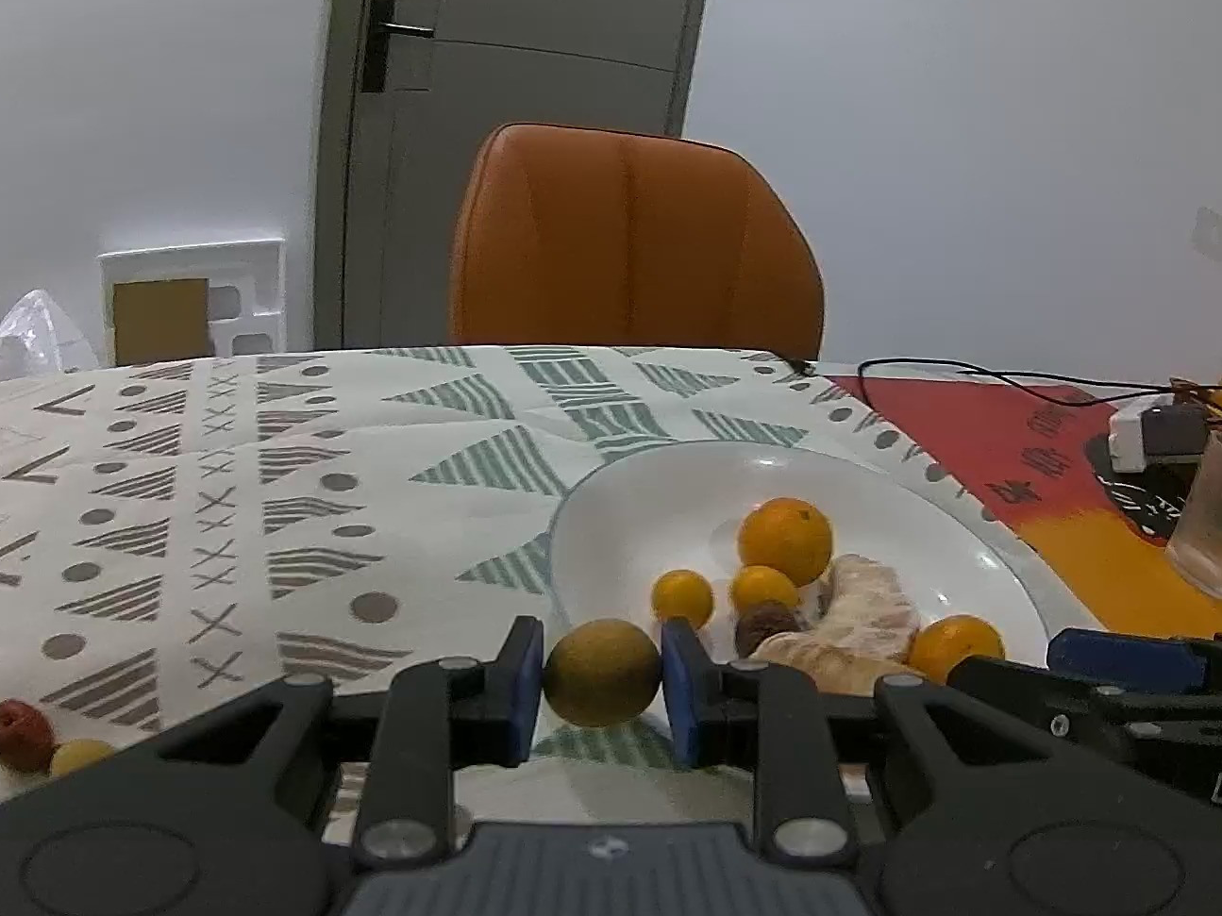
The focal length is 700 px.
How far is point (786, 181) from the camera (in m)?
1.318
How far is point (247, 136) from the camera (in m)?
1.280
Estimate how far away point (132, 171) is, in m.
1.199
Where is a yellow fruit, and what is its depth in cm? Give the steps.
Position in the image: (788, 537)
Endpoints: (743, 521), (831, 555)
Size in the image = √((831 − 743)² + (555 − 521)²) = 94 px
Physical size ≈ 4.1 cm
Depth = focal length × physical size ÷ size in the image = 700 × 4.1 ÷ 94 = 30.5 cm
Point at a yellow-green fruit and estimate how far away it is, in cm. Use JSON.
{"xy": [604, 664], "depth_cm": 12.6}
